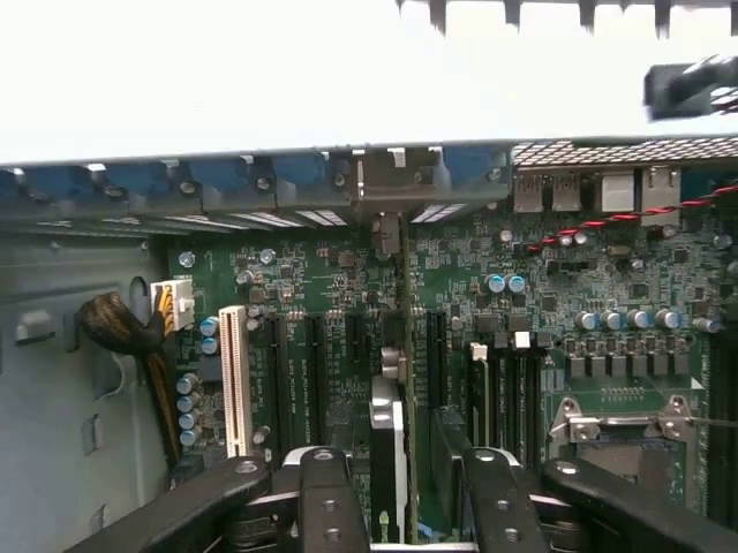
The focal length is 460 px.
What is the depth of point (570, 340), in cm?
23.1
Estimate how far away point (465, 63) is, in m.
0.078
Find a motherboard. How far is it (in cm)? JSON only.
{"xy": [542, 333], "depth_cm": 21.3}
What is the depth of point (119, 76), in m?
0.079
